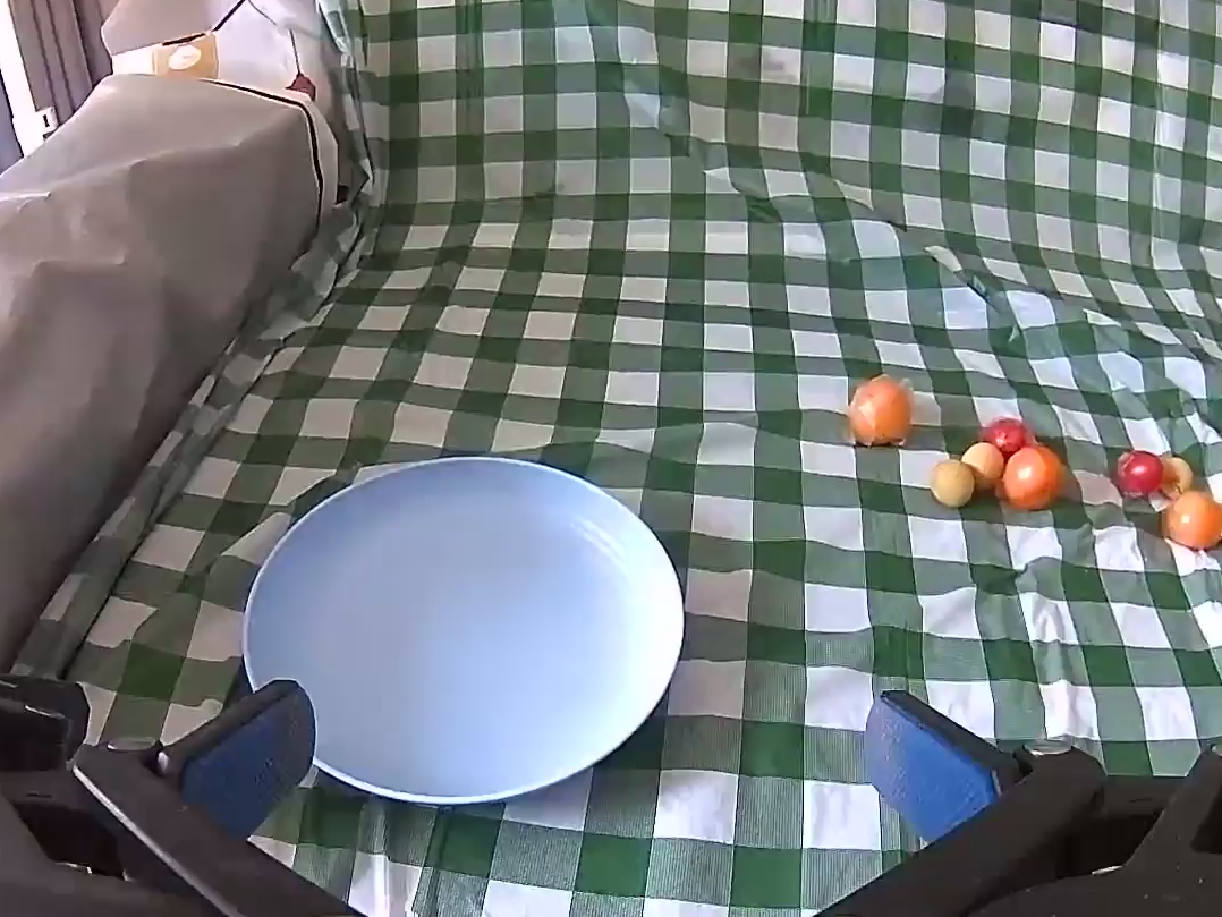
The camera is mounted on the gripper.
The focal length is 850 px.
Which side of the image would the checked cloth at pixel (828, 75) move toward on its way to the empty light-blue plate at pixel (465, 630), the left or the right?
A: left
B: right
Answer: A
Is the empty light-blue plate at pixel (465, 630) down or up from the checked cloth at pixel (828, 75) as it appears in the image?
A: down
B: up
Answer: A
Quick one: is the checked cloth at pixel (828, 75) closer to the lens than the empty light-blue plate at pixel (465, 630), or farther?
A: farther
B: closer
Answer: A
Quick check: is the empty light-blue plate at pixel (465, 630) less than 400 mm wide?
A: Yes
B: No
Answer: A
